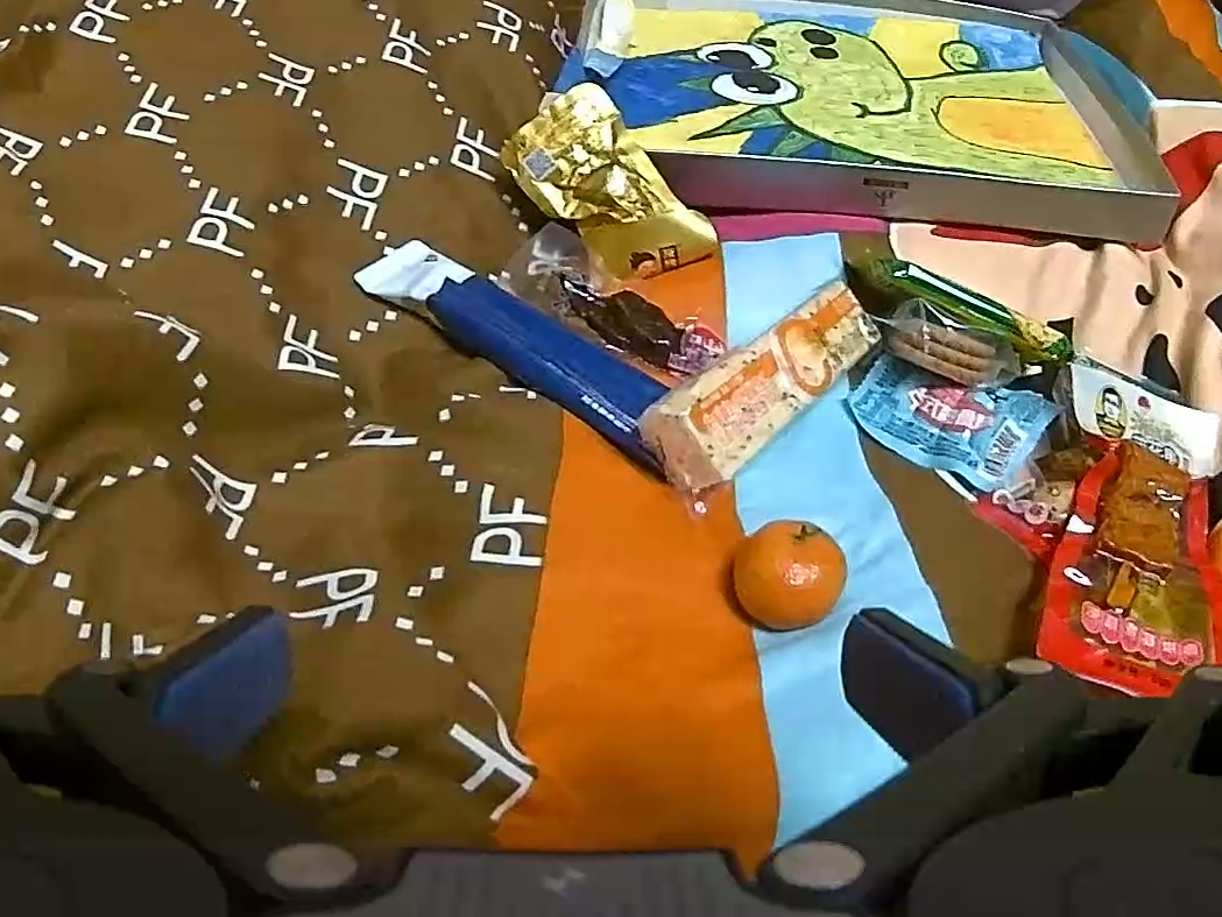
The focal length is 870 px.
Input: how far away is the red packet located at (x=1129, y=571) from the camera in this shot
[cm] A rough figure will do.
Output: ~26 cm
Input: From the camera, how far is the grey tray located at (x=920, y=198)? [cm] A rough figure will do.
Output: ~41 cm
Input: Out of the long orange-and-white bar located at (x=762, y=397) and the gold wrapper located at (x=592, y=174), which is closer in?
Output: the long orange-and-white bar
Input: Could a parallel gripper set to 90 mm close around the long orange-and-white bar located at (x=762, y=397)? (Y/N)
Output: Y
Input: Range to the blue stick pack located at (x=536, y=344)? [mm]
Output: ~362 mm
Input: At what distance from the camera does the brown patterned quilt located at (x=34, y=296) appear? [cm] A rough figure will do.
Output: ~24 cm
